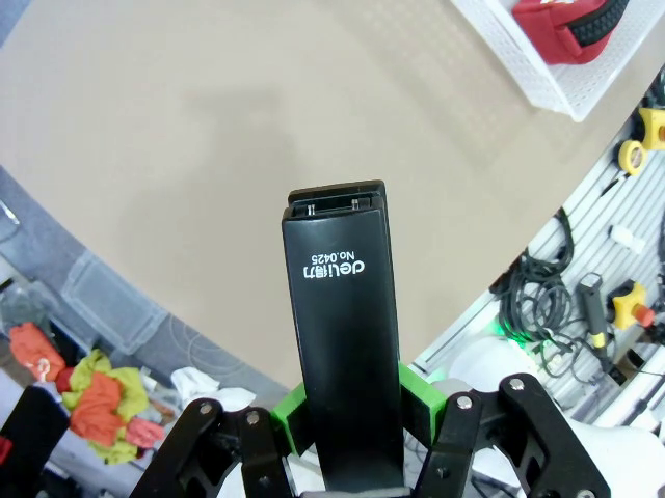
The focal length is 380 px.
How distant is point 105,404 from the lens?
3.899ft

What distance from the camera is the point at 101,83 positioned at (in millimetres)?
277

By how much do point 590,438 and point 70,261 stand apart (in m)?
1.592

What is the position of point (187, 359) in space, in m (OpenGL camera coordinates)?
(-0.595, -0.424, -1.423)

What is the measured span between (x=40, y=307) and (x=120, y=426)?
559 mm

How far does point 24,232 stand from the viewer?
1.130 meters

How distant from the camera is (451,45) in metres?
0.315

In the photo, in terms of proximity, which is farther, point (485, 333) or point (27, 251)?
point (27, 251)

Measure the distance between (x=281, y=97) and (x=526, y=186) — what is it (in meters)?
0.278

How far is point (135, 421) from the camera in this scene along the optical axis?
1263 millimetres

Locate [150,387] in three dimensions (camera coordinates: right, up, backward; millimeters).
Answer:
(-730, -526, -1319)

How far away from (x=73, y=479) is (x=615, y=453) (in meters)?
2.591

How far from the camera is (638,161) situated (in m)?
0.499

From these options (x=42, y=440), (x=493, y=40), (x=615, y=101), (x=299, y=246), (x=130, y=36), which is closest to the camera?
(x=299, y=246)

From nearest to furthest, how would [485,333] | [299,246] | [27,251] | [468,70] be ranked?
[299,246]
[468,70]
[485,333]
[27,251]

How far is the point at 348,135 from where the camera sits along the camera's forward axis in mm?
334

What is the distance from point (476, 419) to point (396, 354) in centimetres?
3.0

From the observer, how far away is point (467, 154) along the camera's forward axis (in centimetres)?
35.7

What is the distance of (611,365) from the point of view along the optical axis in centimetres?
65.1

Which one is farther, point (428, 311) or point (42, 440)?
point (42, 440)

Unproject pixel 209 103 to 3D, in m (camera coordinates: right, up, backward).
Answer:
(-0.110, 0.135, -0.304)

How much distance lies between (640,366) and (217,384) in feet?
4.959

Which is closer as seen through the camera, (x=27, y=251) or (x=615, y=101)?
(x=615, y=101)
